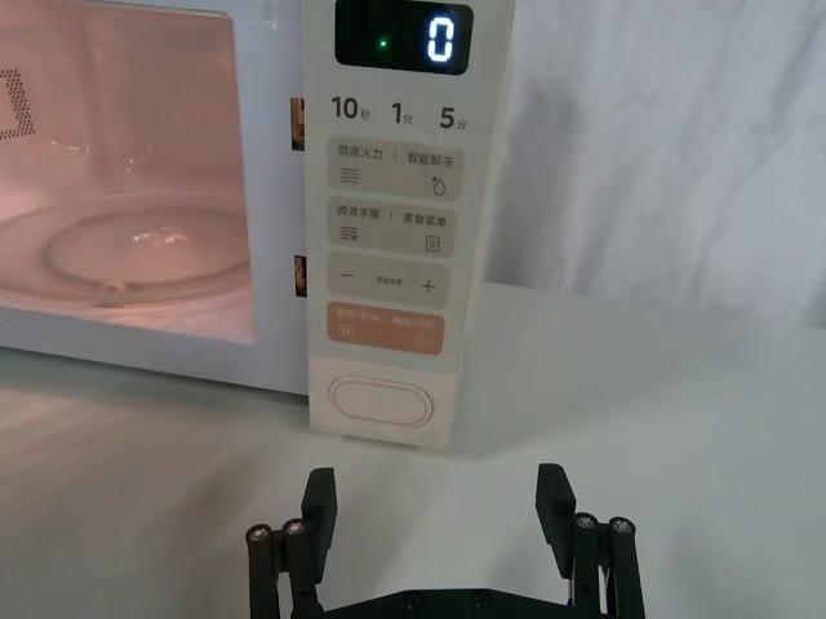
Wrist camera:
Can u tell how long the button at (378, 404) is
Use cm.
Approx. 5.8 centimetres
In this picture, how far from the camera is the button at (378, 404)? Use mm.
Approx. 279 millimetres
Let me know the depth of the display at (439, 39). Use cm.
Approx. 19.3 centimetres
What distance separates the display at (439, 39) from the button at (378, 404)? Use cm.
Approx. 17.9 centimetres
